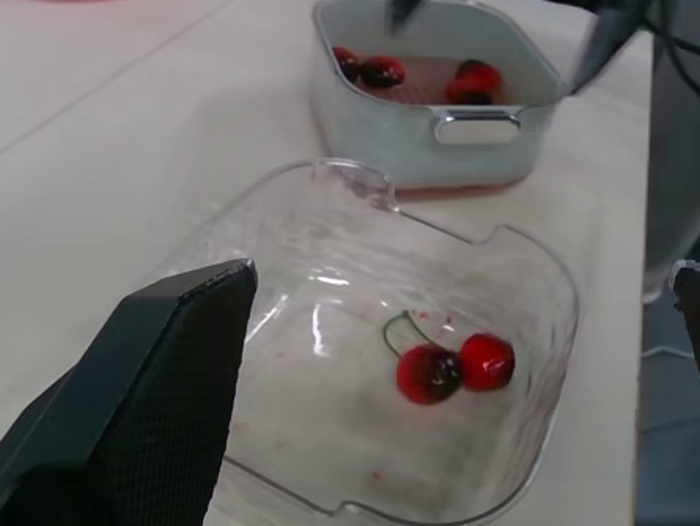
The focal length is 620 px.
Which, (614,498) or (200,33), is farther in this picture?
(200,33)

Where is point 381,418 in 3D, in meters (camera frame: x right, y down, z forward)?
(0.016, 0.074, 0.300)

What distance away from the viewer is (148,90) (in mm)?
472

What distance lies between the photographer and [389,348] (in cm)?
32.9

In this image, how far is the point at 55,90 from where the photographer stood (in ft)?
1.505

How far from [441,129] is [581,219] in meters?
0.138

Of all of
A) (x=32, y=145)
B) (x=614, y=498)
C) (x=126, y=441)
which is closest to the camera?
(x=126, y=441)

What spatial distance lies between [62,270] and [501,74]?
327 mm

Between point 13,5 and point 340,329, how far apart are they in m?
0.427

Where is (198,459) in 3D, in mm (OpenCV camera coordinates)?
(-18, 24, 78)

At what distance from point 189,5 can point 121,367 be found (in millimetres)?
575

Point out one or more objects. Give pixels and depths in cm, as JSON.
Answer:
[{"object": "pale basin", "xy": [364, 123], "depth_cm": 36.1}]

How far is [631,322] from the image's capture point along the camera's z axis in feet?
1.172

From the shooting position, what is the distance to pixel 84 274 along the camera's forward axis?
1.134 ft

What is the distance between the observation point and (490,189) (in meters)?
0.431

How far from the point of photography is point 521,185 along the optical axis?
445 mm

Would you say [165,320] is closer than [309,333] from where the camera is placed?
Yes

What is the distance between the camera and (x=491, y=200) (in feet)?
1.392
